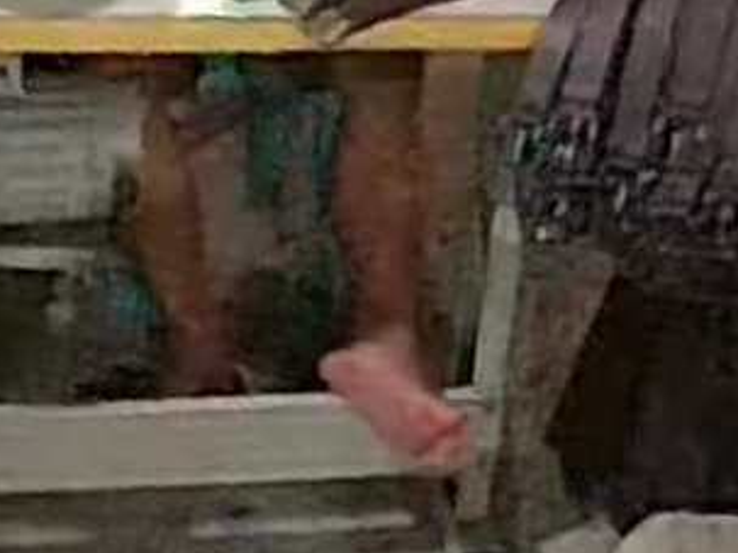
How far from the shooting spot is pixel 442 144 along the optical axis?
7.100 feet

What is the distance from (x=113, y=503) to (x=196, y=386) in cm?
18.7

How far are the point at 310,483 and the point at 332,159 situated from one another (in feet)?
1.340

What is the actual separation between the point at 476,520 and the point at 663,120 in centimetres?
67.7

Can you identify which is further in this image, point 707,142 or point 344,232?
point 344,232

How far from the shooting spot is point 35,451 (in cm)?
217.2

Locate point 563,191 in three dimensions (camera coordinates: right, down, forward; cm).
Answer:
(18.3, -8.0, 170.2)

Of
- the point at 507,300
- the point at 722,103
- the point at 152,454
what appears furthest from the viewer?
the point at 152,454

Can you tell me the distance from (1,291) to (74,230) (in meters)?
0.303

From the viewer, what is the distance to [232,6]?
5.513ft

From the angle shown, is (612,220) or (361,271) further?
(361,271)

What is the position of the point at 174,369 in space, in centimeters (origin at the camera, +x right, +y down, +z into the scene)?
(-24.4, 11.6, 227.4)

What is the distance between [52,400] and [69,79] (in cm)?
56.0

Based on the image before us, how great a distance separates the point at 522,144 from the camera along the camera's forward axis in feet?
5.590

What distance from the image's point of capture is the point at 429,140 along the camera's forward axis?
2164 mm

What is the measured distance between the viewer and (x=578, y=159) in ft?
5.526

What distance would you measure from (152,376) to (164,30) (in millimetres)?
646

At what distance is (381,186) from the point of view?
220.0 cm

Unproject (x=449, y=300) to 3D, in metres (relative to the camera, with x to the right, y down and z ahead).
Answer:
(0.097, 0.029, 2.191)

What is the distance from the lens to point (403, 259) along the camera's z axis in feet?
7.270

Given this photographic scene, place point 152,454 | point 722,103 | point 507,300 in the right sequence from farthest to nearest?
point 152,454, point 507,300, point 722,103

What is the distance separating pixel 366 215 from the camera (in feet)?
7.261
